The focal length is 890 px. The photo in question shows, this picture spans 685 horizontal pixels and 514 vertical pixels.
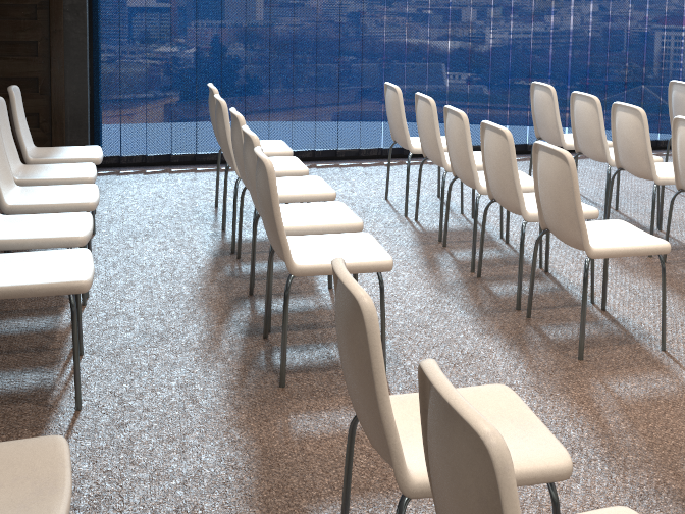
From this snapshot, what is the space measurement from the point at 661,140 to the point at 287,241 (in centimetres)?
621

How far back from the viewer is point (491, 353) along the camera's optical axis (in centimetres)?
400

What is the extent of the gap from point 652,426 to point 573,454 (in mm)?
391

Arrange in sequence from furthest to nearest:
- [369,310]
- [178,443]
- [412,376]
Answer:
[412,376] > [178,443] > [369,310]

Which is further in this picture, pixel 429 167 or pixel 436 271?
pixel 429 167

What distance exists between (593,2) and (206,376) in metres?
5.91

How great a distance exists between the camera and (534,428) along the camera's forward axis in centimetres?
237

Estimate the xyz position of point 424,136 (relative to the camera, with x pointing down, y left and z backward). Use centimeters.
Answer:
(-76, -52, -562)

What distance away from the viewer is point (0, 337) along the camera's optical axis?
13.6ft

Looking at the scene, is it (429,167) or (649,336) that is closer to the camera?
(649,336)

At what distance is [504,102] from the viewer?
819cm

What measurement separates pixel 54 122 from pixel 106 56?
678 mm

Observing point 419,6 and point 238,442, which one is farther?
point 419,6

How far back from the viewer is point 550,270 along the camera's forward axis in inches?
200

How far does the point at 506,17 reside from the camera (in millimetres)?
7953

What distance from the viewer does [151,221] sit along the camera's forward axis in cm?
600

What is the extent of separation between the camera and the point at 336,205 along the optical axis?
4536 millimetres

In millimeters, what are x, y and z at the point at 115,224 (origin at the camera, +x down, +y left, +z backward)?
(-217, 1460, -5924)

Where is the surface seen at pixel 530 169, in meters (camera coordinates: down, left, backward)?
(-0.66, -1.45, -6.83)

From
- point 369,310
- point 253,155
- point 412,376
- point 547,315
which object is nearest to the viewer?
point 369,310

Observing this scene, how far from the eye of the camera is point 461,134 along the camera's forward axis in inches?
194

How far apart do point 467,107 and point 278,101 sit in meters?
1.77

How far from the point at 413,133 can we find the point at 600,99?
1933 millimetres
